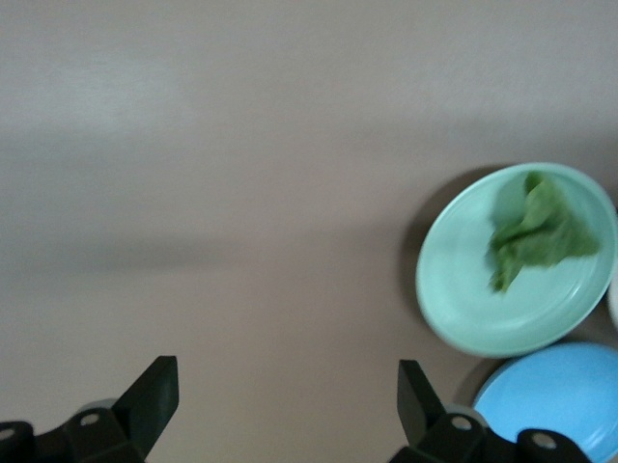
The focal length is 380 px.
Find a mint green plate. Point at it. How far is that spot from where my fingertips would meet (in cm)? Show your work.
Where the fingertips would meet: pixel (288, 377), depth ≈ 16.4 cm
Mint green plate: pixel (546, 303), depth ≈ 37.9 cm
Forward = object depth − fingertip depth = 37.9 − 16.4 = 21.5 cm
Right of the fingertips ≈ 24.9 cm
Down from the fingertips ≈ 0.7 cm
Total distance = √(forward² + right² + down²) = √(21.5² + 24.9² + 0.7²) = 32.9 cm
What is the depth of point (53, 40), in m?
0.302
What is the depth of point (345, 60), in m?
0.317
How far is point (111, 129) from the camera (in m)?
0.324
